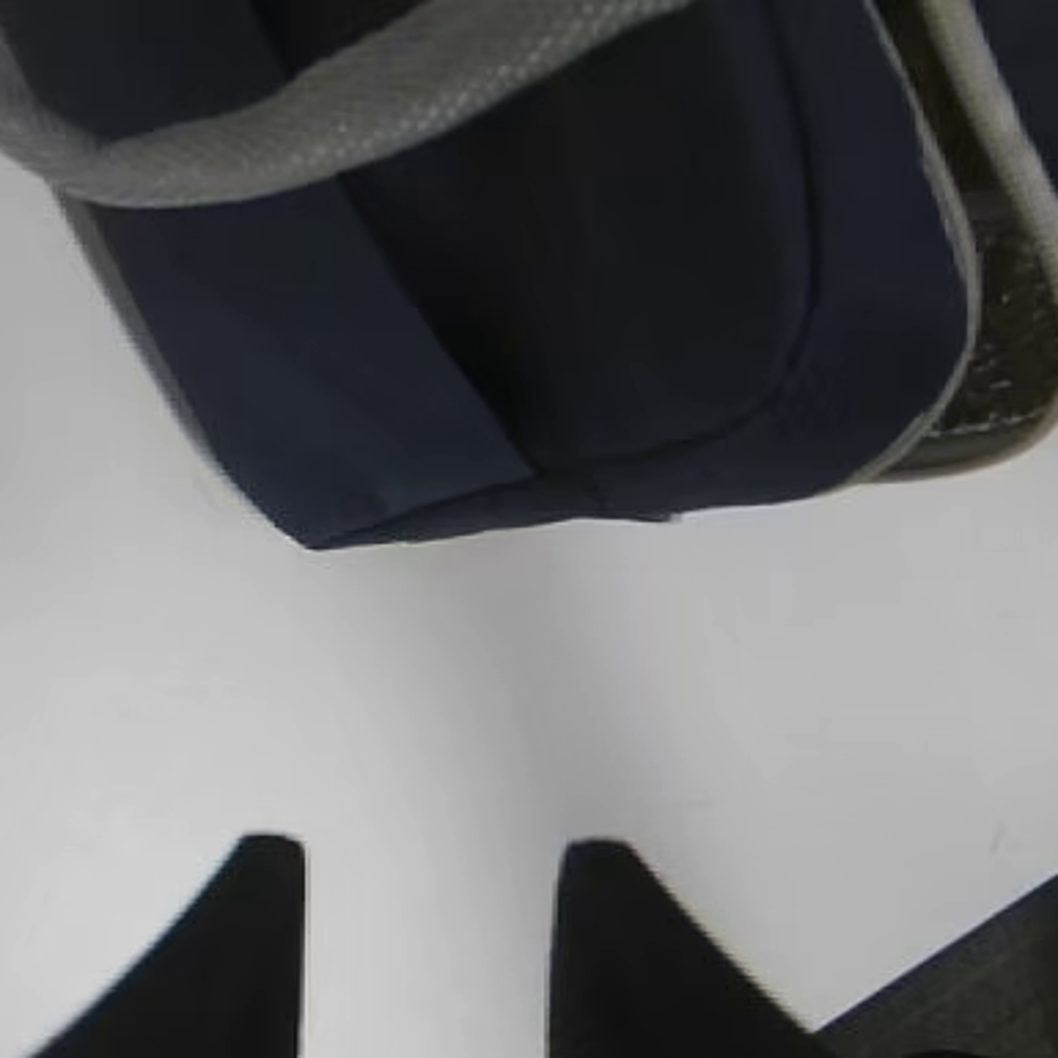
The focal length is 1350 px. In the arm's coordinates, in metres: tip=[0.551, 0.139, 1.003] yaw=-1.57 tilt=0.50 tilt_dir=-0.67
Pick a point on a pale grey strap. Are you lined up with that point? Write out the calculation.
Pale grey strap: pixel (457, 56)
Spot straight below the gripper: (150, 762)
Error right in the image ≈ 0.012 m
Error up in the image ≈ 0.097 m
Image right, in the arm's axes = (cos(yaw), sin(yaw)) = (cos(-1.57), sin(-1.57)) = (0.001, -1.000)
Image up, in the arm's axes = (-sin(yaw), cos(yaw)) = (1.000, 0.001)
Move = error right · image right + error up · image up = 0.012 · (0.001, -1.000) + 0.097 · (1.000, 0.001) = (0.097, -0.012) m
Target = tip + move = (0.551, 0.139) + (0.097, -0.012) = (0.648, 0.127) m
Length of the move = √(0.097² + (-0.012)²) = 0.098 m
Lined up (within 0.02 m)? 0.098 ≥ 0.02, so no
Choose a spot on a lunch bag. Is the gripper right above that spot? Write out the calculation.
Lunch bag: pixel (463, 267)
Spot straight below the gripper: (150, 762)
Error right in the image ≈ 0.028 m
Error up in the image ≈ 0.085 m
Image right, in the arm's axes = (cos(yaw), sin(yaw)) = (cos(-1.57), sin(-1.57)) = (0.001, -1.000)
Image up, in the arm's axes = (-sin(yaw), cos(yaw)) = (1.000, 0.001)
Move = error right · image right + error up · image up = 0.028 · (0.001, -1.000) + 0.085 · (1.000, 0.001) = (0.085, -0.028) m
Target = tip + move = (0.551, 0.139) + (0.085, -0.028) = (0.636, 0.111) m
Length of the move = √(0.085² + (-0.028)²) = 0.089 m
Lined up (within 0.02 m)? 0.089 ≥ 0.02, so no
